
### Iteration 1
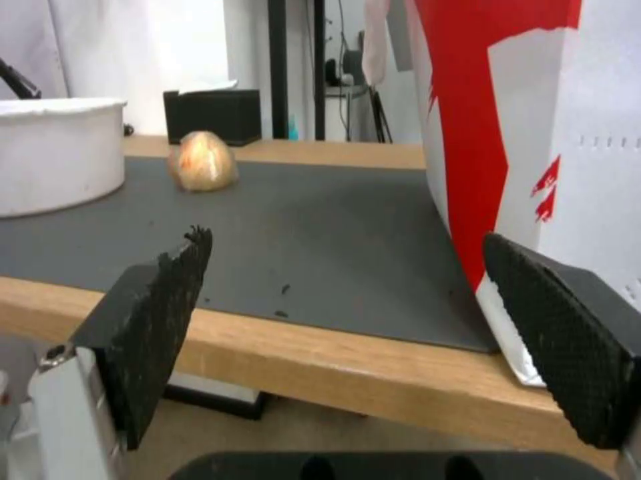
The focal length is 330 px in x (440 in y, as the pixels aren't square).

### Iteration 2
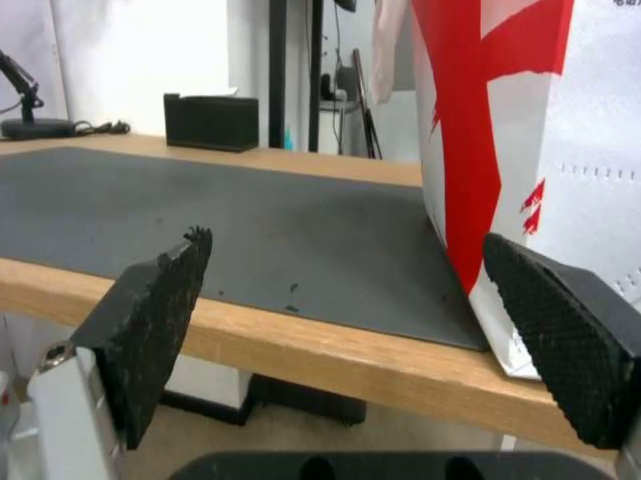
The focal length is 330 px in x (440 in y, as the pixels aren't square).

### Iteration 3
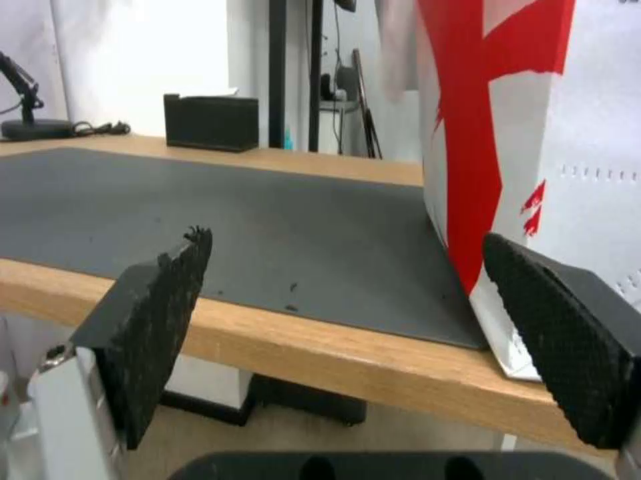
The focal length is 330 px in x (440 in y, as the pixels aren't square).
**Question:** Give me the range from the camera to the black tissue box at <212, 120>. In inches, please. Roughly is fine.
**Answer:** 31 inches

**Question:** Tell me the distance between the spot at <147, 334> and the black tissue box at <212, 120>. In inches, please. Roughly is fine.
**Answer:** 30 inches

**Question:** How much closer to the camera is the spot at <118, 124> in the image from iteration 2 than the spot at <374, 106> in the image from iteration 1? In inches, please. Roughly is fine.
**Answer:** 72 inches

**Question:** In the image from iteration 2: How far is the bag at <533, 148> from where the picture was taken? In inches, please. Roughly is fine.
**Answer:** 7 inches

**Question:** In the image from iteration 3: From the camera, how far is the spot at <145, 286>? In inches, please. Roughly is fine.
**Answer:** 3 inches

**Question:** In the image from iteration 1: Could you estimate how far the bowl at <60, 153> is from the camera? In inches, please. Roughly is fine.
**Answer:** 15 inches

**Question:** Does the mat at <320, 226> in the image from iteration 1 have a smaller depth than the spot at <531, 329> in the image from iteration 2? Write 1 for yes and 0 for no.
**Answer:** 0

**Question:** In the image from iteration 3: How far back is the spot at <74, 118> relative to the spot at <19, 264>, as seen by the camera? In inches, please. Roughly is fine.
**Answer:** 27 inches

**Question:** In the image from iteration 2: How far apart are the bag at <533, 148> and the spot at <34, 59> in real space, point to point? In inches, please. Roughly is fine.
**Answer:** 50 inches

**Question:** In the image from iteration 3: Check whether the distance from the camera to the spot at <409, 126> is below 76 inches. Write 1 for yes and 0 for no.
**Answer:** 0

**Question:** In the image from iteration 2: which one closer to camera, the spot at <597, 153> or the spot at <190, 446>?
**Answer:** the spot at <597, 153>

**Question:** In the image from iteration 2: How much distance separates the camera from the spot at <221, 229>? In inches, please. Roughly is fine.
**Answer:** 15 inches

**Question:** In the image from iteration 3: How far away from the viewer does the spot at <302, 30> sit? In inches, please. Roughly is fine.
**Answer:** 55 inches

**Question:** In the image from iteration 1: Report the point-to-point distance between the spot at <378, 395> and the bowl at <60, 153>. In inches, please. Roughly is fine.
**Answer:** 16 inches

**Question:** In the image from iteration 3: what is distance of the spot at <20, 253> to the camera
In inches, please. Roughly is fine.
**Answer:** 12 inches

